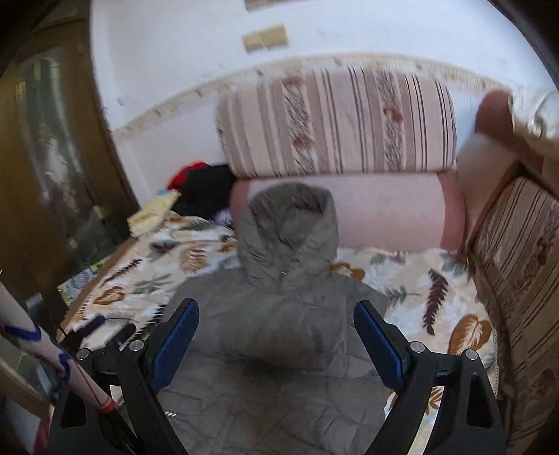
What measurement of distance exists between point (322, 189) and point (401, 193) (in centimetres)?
24.2

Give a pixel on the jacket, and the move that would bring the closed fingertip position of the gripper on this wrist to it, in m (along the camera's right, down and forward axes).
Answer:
(276, 315), offset (0.000, 0.108, 0.276)

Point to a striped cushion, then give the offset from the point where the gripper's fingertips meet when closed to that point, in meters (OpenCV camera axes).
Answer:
[335, 123], offset (0.173, -0.382, 0.410)

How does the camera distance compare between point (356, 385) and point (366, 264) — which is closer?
point (356, 385)

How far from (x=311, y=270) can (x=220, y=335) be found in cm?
26.6

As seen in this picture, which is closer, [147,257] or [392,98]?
[392,98]

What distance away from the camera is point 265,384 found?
1.100ft

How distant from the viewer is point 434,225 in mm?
511

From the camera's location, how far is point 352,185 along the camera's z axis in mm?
597

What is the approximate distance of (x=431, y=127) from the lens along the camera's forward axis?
44.6 centimetres

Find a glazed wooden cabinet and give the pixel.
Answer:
[52, 175]

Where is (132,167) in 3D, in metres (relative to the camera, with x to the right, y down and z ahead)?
(-0.931, -0.481, 1.108)

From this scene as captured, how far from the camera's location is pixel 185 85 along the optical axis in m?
0.742

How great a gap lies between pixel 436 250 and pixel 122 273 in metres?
1.132

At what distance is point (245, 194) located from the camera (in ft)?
2.391

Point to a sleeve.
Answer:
(184,299)

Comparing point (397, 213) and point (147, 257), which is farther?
point (147, 257)

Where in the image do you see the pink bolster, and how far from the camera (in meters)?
[384,210], 0.560 meters

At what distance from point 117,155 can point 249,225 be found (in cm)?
111.8

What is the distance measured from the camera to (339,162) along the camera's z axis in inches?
23.41

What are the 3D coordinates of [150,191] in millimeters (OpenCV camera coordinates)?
(-853, -343, 1244)

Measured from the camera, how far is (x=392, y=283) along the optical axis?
0.490 m
